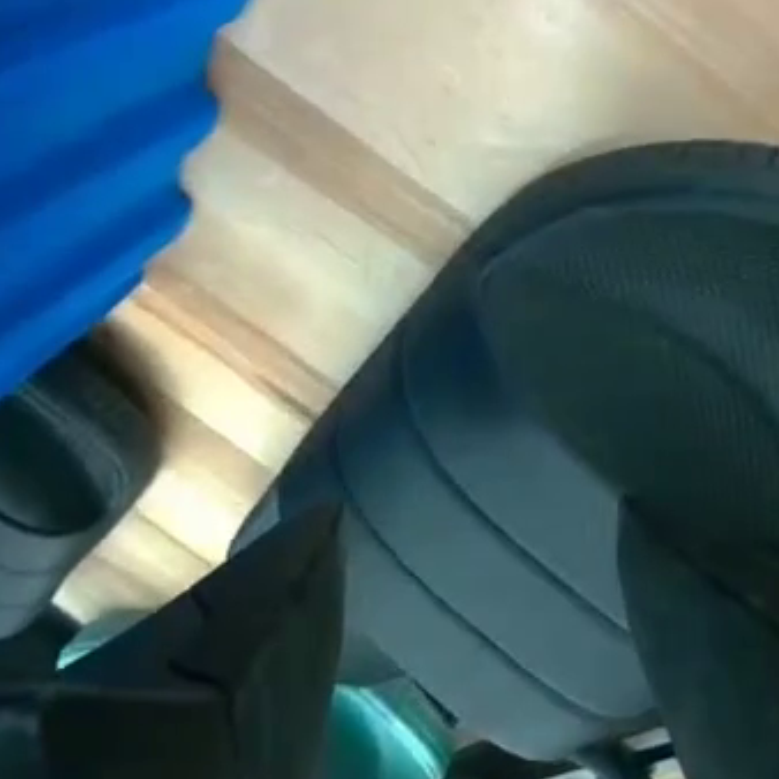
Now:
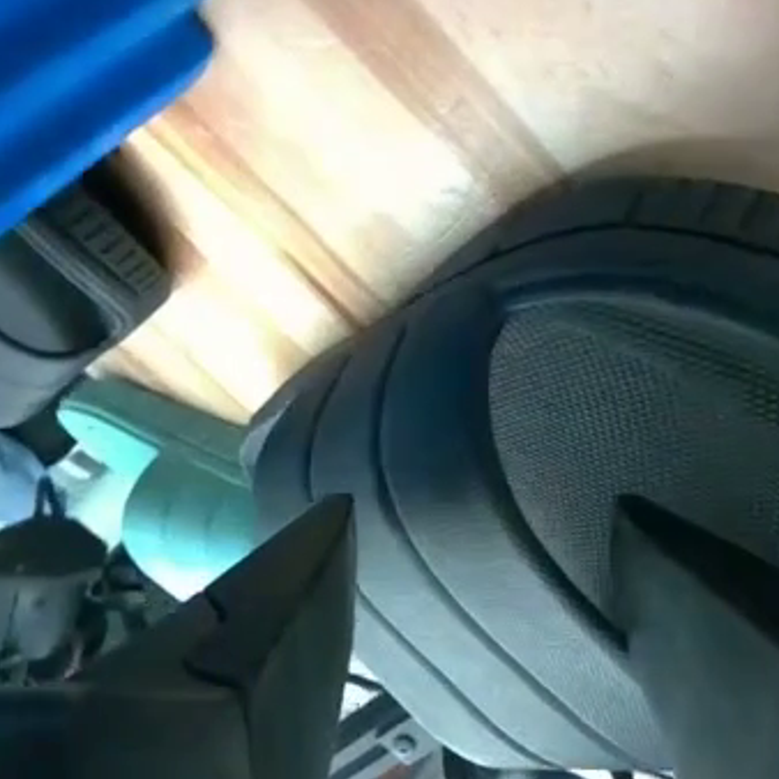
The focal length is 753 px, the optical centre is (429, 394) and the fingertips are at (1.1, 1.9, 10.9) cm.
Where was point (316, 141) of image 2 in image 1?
[278, 260]
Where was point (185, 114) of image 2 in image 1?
[170, 276]
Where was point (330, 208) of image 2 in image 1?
[293, 315]
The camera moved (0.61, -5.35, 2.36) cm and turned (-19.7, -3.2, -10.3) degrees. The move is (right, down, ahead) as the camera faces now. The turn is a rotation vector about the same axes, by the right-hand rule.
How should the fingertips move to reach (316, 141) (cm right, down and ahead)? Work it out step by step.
In image 1: (278, 260)
Lens distortion: small
Without the rotation = (278, 260) rotated by (19.7, 3.2, 10.3) degrees = (359, -59)
Disparity in y = -59 - 141 = -200 px
Pixels from centre = -59 - 394 = -453 px
Depth = (focal length · move down - pixels from centre · move ahead) / disparity = (753 · (-5.35) - (-453) · 2.36) / (-200) = (-4028.55 - (-1069.08)) / (-200) = -2959.47 / (-200) = 14.8 cm
Right of the camera = (x - centre x) · depth / focal length = (316 - 429) · 14.8 / 753 = -2.2 cm
Down from the camera = (y - centre y) · depth / focal length = (141 - 394) · 14.8 / 753 = -5.0 cm
From the fingertips = (right, down, depth) - fingertips = (-2.2, -5.0, 14.8) - (1.1, 1.9, 10.9) = (-3.3, -6.9, 3.9) cm
Between the fingers? no
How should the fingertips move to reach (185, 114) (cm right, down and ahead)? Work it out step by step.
In image 1: (170, 276)
Lens distortion: small
Without the rotation = (170, 276) rotated by (19.7, 3.2, 10.3) degrees = (238, -59)
Disparity in y = -59 - 114 = -173 px
Pixels from centre = -59 - 394 = -453 px
Depth = (focal length · move down - pixels from centre · move ahead) / disparity = (753 · (-5.35) - (-453) · 2.36) / (-173) = (-4028.55 - (-1069.08)) / (-173) = -2959.47 / (-173) = 17.1 cm
Right of the camera = (x - centre x) · depth / focal length = (185 - 429) · 17.1 / 753 = -5.5 cm
Down from the camera = (y - centre y) · depth / focal length = (114 - 394) · 17.1 / 753 = -6.4 cm
From the fingertips = (right, down, depth) - fingertips = (-5.5, -6.4, 17.1) - (1.1, 1.9, 10.9) = (-6.6, -8.3, 6.2) cm
Between the fingers? no
